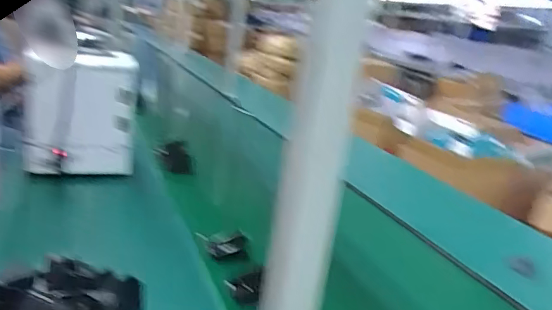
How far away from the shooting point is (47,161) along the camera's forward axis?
0.95m

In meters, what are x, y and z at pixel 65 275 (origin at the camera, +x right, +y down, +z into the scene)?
(-0.255, 0.146, 0.605)

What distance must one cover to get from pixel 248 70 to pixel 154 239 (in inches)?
69.91

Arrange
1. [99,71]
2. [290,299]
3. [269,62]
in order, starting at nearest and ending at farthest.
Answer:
1. [99,71]
2. [290,299]
3. [269,62]

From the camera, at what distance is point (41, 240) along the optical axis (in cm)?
96.5

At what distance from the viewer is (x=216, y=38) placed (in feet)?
8.64

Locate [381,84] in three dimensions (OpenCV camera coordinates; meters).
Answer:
(0.500, -0.335, 2.370)

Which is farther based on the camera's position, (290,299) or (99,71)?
(290,299)

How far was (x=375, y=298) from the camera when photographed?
1.04 meters

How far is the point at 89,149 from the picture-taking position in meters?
0.97

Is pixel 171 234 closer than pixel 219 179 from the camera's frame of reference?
Yes

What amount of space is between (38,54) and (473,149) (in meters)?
1.74

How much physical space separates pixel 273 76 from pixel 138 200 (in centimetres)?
168.9

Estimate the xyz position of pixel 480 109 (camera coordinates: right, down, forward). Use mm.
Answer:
(998, -221, 2436)

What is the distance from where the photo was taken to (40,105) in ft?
2.95

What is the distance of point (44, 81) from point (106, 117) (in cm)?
12.8

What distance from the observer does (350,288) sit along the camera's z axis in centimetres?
107.9

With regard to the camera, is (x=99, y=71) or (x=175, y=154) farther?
(x=175, y=154)

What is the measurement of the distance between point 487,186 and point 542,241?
1.10 meters

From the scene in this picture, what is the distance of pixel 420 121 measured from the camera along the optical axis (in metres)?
2.23

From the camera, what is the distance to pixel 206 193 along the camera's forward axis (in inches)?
83.13

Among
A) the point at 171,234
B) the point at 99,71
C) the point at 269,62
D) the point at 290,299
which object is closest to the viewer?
the point at 99,71

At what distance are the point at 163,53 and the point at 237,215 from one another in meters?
0.78
